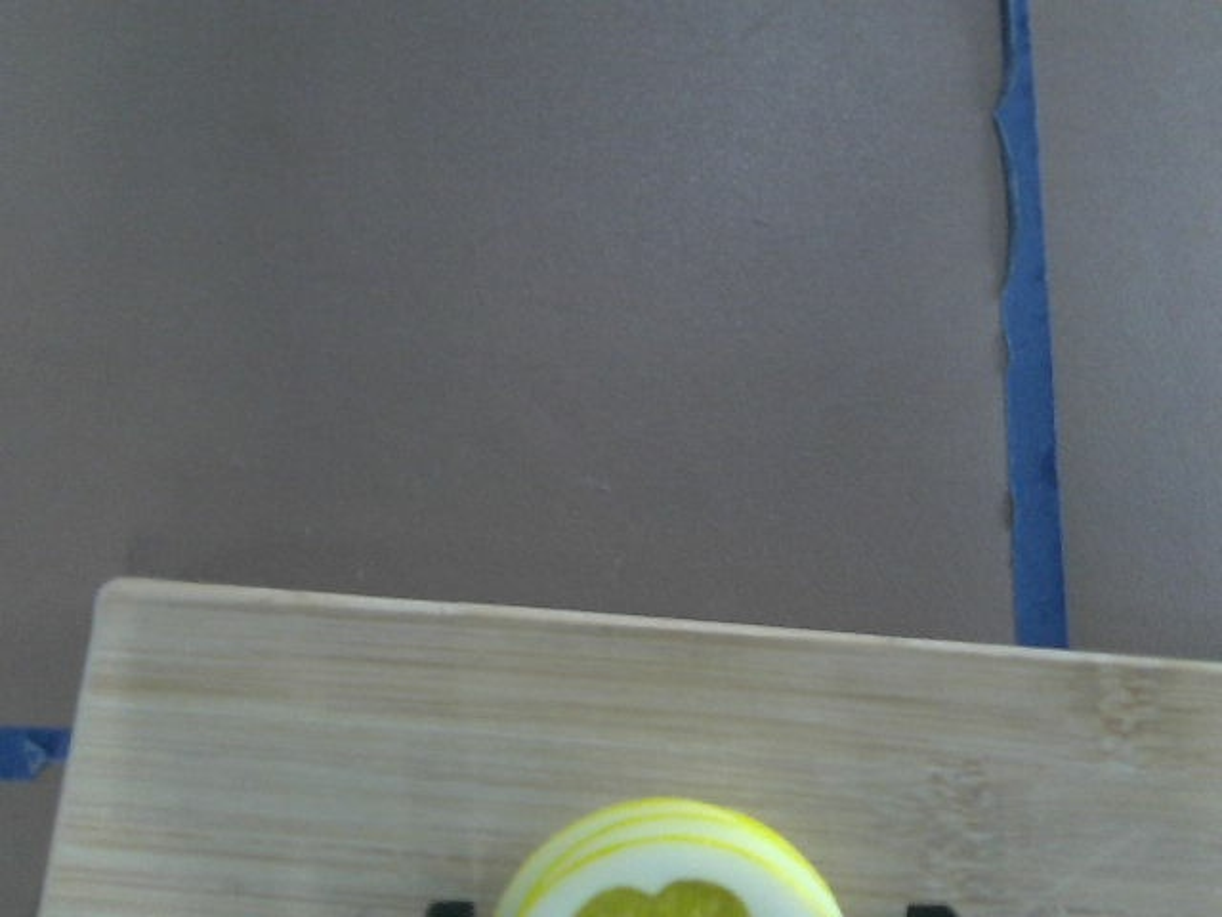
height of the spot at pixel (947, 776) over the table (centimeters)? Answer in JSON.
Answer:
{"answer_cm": 1.8}
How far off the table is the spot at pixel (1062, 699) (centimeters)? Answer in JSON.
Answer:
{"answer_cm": 1.8}
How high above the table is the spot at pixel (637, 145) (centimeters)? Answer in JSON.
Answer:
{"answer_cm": 0.0}
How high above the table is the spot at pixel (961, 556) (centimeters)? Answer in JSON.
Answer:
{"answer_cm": 0.0}
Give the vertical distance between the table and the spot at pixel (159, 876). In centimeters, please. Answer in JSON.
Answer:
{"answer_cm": 1.8}
